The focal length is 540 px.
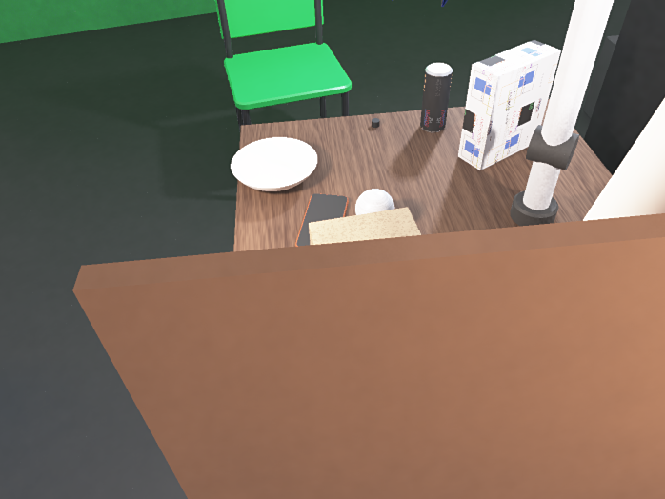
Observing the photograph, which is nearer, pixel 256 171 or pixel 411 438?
pixel 411 438

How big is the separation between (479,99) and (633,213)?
554 millimetres

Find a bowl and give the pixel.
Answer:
[274,164]

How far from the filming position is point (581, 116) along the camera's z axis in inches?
102.98

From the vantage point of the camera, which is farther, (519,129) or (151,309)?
(519,129)

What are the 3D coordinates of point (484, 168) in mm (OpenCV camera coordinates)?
(293, -157, 1041)

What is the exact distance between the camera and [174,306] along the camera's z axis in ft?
1.048

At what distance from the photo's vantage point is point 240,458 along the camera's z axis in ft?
1.522

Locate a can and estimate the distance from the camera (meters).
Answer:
(435, 97), 1.077 meters

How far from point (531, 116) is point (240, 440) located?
33.48 inches

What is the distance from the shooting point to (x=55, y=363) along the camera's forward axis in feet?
5.532

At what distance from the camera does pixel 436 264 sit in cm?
31.5

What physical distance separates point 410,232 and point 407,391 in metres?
0.390

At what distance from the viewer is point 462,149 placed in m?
1.053

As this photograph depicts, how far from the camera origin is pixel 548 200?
0.886 meters

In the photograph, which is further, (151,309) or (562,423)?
(562,423)

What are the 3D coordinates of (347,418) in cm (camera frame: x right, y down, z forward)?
(1.2, 13.5, 43.2)

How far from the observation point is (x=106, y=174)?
2.410 metres

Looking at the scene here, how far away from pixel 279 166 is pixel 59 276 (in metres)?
1.299

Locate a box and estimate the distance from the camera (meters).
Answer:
(506, 102), 0.958 meters
